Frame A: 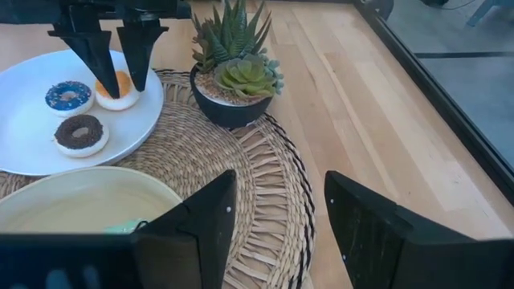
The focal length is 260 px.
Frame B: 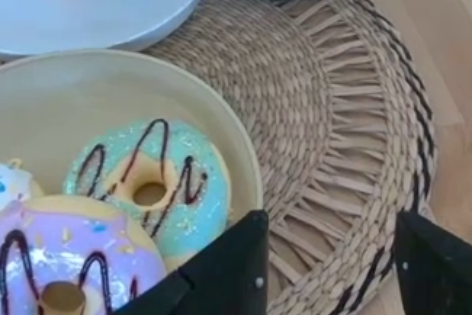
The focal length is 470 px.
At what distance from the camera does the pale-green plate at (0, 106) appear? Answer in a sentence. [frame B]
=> Its depth is about 273 millimeters.
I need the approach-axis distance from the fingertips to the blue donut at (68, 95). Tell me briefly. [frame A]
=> Roughly 208 millimeters.
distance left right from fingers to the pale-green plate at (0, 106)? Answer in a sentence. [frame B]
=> I'd say 181 millimeters left.
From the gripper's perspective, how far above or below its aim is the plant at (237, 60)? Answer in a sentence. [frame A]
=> Go 41 millimeters up.
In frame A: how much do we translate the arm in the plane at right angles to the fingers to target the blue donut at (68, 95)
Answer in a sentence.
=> You'd go 233 millimeters left and 3 millimeters up.
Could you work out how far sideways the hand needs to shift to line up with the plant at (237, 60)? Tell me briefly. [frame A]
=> Roughly 34 millimeters left.
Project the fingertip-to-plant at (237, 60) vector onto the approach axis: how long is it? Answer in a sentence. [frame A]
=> It's 214 millimeters.
